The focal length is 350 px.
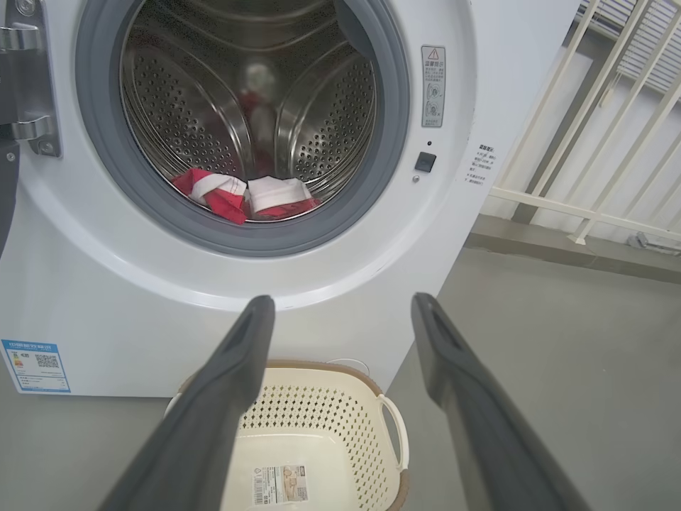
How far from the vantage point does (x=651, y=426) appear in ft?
2.610

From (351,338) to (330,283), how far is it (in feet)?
0.368

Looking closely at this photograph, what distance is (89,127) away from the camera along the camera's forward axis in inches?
13.15

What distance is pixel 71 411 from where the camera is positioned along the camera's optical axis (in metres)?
0.533

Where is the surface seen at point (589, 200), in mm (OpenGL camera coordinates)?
(1090, 239, -1491)

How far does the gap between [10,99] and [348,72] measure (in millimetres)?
494

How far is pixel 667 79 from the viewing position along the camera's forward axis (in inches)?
46.89

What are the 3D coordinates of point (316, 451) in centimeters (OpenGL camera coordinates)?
(-3.9, -32.0, -56.7)

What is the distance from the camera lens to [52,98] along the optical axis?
31.3 cm

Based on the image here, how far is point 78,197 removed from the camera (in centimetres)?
37.1

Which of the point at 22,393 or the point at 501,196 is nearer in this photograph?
the point at 22,393

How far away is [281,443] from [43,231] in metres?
0.448

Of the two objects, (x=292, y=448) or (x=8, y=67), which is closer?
(x=8, y=67)

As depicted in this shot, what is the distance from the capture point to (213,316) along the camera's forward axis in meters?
0.480

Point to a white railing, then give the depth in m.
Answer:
(653, 143), 1.292 m

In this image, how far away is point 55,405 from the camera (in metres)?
0.534

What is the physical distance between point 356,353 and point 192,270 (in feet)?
0.950
